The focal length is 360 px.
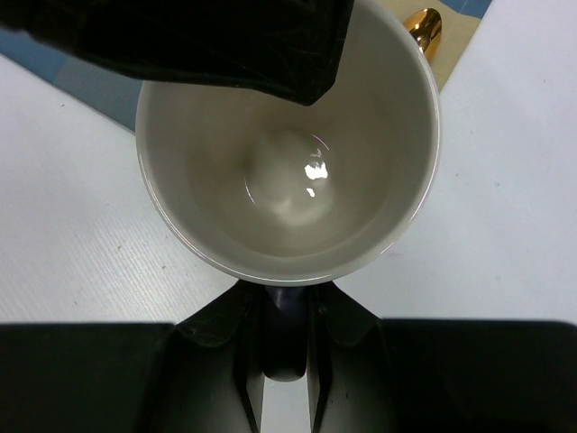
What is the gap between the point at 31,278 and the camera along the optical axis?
279 mm

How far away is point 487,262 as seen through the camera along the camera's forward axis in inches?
12.22

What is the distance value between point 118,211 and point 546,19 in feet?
1.437

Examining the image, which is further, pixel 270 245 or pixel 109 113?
pixel 109 113

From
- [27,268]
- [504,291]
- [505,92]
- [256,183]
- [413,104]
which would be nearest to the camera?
[413,104]

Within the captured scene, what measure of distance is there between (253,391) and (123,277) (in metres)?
0.233

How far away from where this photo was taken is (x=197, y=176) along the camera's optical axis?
115mm

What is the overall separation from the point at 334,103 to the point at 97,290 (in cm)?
24.8

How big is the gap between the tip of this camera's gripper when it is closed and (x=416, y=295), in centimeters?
19.5

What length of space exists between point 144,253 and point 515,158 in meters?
0.339

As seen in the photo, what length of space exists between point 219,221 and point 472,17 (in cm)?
35.1

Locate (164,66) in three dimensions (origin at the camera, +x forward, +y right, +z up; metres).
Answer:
(0.067, -0.023, 0.028)

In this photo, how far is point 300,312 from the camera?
0.339 ft

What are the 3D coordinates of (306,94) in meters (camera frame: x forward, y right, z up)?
(0.103, 0.006, 0.035)

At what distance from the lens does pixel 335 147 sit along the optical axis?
14.6 cm

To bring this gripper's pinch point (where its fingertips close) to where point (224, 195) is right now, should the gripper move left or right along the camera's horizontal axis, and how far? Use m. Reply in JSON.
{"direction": "left", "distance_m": 0.022}

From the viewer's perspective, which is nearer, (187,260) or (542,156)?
(187,260)

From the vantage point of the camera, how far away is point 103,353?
1.29 inches

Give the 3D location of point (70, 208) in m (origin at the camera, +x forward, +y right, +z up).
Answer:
(0.287, -0.175, 0.005)

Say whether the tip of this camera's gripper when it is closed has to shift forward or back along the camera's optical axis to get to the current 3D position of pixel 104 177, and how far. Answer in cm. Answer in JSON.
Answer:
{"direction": "forward", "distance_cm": 14.3}

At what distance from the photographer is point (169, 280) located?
0.942ft

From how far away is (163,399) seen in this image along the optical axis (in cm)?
3.8

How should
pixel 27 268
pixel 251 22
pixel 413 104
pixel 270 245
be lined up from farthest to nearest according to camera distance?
pixel 27 268 > pixel 270 245 > pixel 413 104 > pixel 251 22

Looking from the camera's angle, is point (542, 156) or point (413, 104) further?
point (542, 156)

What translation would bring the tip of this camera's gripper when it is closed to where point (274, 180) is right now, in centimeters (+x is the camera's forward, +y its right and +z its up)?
(0.8, -0.5, 3.6)

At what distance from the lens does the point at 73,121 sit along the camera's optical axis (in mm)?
295

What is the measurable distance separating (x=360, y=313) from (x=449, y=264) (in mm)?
255
